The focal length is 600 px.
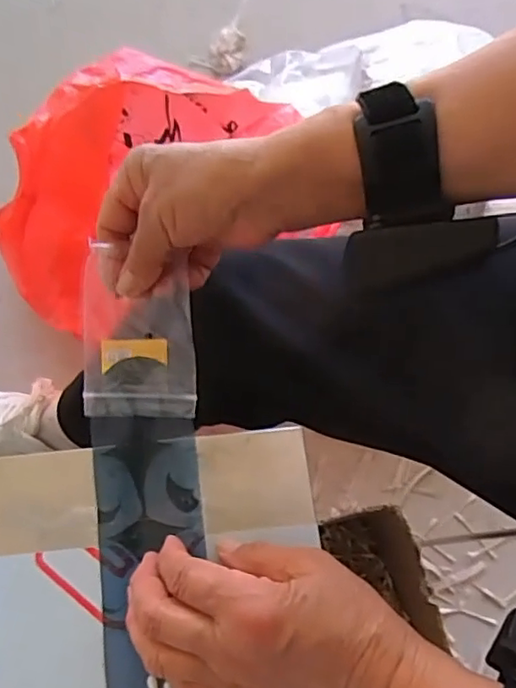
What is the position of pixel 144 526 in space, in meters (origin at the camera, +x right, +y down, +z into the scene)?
(-0.065, 0.104, 0.332)

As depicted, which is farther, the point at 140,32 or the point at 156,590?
the point at 140,32

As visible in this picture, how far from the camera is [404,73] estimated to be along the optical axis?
0.778 meters

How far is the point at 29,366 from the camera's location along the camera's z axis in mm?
842

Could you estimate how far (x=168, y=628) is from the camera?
0.275m

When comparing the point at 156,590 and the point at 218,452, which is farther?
the point at 218,452

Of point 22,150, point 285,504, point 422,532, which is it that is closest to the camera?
point 285,504

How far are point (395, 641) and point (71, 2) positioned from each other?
129.1 centimetres

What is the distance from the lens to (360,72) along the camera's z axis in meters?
0.779

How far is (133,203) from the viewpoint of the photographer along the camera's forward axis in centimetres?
34.2

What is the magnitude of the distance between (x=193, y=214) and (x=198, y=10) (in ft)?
3.439

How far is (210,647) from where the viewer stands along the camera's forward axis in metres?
0.269

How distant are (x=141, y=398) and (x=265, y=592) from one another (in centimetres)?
13.8

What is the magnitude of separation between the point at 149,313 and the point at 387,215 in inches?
5.63

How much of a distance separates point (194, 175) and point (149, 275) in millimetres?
68

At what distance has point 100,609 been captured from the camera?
316mm

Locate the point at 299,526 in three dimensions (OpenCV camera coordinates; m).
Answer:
(0.024, 0.106, 0.342)

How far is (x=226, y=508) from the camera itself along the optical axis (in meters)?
0.341

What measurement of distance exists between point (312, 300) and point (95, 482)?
0.569ft

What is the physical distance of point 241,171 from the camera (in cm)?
29.6

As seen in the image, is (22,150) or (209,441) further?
(22,150)

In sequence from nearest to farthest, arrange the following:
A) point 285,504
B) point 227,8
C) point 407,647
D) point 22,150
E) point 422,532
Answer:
point 407,647, point 285,504, point 22,150, point 422,532, point 227,8

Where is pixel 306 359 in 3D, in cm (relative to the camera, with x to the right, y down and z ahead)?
(3.0, 1.1, 38.3)
